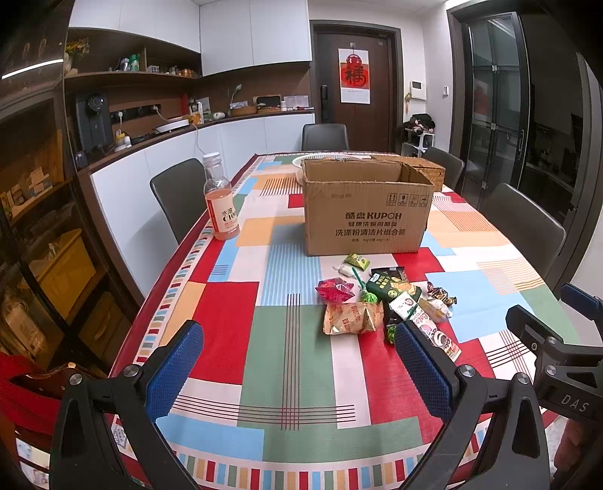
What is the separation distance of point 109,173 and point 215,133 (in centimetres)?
130.0

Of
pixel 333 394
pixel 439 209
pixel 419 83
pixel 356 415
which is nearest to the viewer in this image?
pixel 356 415

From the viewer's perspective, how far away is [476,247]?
43.4 cm

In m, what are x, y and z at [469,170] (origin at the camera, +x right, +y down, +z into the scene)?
(1.512, -0.764, 1.543)

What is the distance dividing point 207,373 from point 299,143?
2.081m

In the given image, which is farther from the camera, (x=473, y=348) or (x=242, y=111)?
(x=242, y=111)

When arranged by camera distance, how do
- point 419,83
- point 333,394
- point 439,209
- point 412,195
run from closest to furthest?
point 333,394
point 412,195
point 439,209
point 419,83

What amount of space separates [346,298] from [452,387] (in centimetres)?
26.3

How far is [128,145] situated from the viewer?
1019 millimetres

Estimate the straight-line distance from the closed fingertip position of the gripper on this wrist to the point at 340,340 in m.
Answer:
0.186

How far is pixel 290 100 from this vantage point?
191.1 cm

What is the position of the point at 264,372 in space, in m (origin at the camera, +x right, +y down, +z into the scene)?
(-0.042, 0.142, 0.258)

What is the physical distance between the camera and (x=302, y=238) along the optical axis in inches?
19.55

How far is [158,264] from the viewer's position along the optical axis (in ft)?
3.538

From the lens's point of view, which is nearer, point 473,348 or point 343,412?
point 343,412

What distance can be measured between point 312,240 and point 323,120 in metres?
2.341

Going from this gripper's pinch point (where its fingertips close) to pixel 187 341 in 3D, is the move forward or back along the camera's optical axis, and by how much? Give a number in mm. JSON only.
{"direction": "back", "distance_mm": 38}

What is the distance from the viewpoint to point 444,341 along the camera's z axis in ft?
0.820

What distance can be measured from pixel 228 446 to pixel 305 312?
0.705 feet

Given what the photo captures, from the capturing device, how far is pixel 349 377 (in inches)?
9.65

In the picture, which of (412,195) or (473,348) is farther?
(412,195)

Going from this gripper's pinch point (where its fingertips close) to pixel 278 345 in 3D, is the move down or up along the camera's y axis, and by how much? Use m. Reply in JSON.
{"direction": "down", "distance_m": 0.083}

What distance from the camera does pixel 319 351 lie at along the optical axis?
279mm

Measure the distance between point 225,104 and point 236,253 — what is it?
7.346 ft

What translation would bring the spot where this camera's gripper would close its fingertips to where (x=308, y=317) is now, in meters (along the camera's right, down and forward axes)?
(0.013, 0.054, 0.195)

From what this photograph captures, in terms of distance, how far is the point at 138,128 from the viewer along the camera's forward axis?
122.6 cm

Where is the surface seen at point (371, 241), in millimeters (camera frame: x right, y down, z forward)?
(133, -27, 414)
